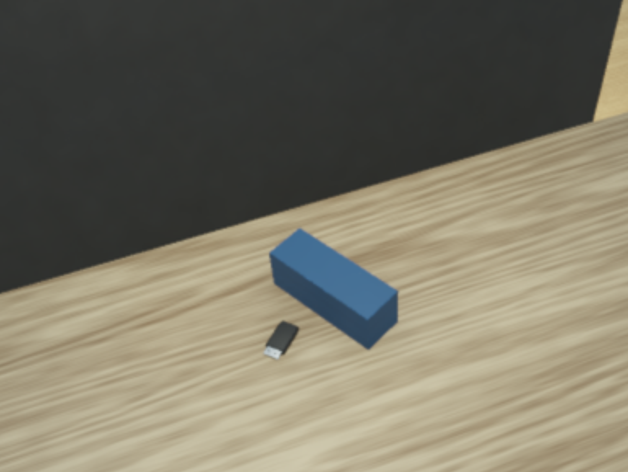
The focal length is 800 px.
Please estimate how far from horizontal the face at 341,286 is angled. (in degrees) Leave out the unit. 0
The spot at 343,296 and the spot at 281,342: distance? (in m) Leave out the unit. 0.090
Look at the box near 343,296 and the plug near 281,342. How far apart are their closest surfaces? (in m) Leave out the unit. 0.030
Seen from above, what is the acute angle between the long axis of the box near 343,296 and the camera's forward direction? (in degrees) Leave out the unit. 43
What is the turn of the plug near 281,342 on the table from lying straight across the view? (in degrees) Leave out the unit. 63
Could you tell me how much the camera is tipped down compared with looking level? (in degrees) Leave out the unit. 47
